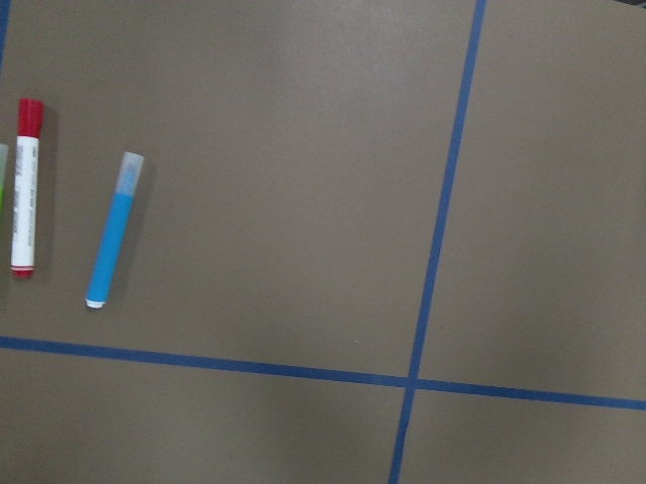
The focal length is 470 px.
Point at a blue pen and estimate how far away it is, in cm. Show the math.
Location: (131, 165)
Opposite edges: (93, 308), (134, 153)
Span in pixels = sqrt((134 - 93)^2 + (308 - 153)^2) = 160 px
Real span: about 13.3 cm
Distance = focal length * real span / span in pixels = 470 * 13.3 / 160 = 39.1 cm
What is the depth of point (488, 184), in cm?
45.0
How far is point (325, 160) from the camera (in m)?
0.423
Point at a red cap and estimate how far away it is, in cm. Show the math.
Location: (30, 108)
Opposite edges: (29, 136), (31, 99)
Span in pixels = sqrt((31 - 29)^2 + (136 - 99)^2) = 37 px
Real span: about 3.0 cm
Distance = focal length * real span / span in pixels = 470 * 3.0 / 37 = 38.1 cm
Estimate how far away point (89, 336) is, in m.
0.396
